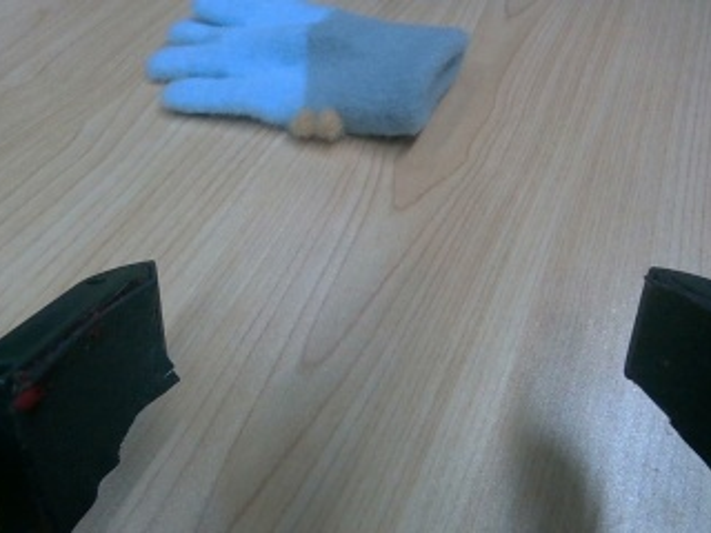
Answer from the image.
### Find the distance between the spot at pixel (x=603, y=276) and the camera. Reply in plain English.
From the lens, the spot at pixel (x=603, y=276) is about 13.5 cm away.

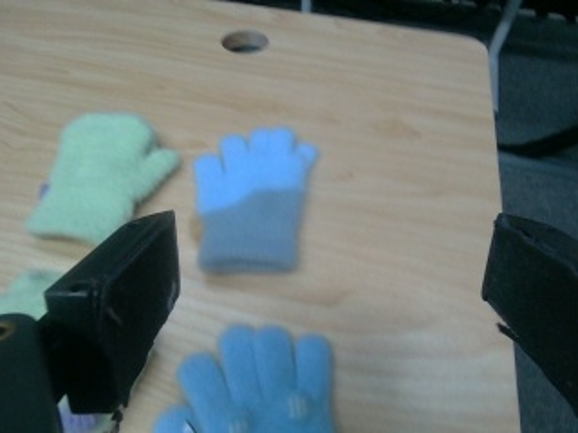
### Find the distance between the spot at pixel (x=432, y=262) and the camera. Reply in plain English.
From the lens, the spot at pixel (x=432, y=262) is about 24.6 cm away.

